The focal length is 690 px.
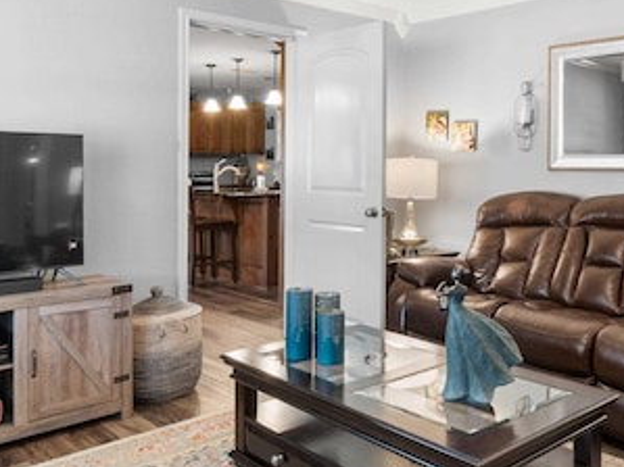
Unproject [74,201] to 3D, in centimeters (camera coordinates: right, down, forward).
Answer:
(-119, -18, 367)

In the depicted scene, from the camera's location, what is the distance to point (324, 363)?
263 cm

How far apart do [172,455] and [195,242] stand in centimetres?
481

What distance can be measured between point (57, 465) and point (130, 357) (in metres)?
0.65

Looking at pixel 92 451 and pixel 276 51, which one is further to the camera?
pixel 276 51

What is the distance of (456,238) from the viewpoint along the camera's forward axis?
5250 mm

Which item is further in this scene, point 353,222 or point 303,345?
point 353,222

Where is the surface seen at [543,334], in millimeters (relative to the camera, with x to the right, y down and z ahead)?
(1132, 484, 3352)

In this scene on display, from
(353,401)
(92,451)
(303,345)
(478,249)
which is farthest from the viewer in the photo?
(478,249)

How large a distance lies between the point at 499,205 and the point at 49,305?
2.71 m

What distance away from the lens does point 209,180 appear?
10.2 m

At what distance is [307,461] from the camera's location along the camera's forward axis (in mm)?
2447

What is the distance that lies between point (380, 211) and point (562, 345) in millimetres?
1418

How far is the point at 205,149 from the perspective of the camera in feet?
31.7

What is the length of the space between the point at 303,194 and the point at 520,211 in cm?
149

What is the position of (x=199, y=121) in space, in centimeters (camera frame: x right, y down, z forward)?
(-151, -155, 958)

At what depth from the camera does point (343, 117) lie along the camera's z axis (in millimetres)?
4525

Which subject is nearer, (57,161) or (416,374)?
(416,374)

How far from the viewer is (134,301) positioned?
14.0 feet

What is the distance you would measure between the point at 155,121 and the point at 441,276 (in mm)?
1963

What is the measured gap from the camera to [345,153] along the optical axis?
4520mm

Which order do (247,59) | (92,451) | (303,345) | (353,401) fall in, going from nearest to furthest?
1. (353,401)
2. (303,345)
3. (92,451)
4. (247,59)

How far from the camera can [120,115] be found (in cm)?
412
